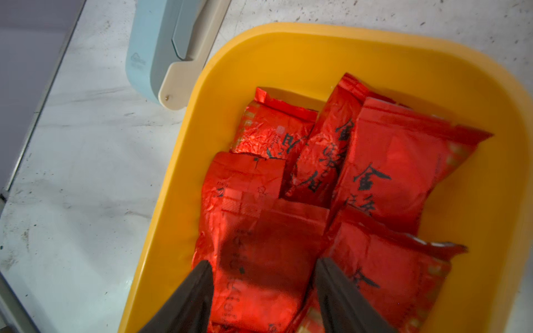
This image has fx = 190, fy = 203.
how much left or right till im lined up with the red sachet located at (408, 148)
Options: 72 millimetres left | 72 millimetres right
72 millimetres right
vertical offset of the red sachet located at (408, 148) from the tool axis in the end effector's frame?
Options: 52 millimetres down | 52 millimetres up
52 millimetres up
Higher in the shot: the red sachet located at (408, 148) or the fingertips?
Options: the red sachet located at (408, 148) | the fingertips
the red sachet located at (408, 148)
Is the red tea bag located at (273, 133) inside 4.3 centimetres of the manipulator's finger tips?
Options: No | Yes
No
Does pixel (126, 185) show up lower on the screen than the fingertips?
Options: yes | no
no
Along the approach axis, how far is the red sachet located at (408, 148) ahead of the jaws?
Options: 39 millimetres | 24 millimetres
24 millimetres
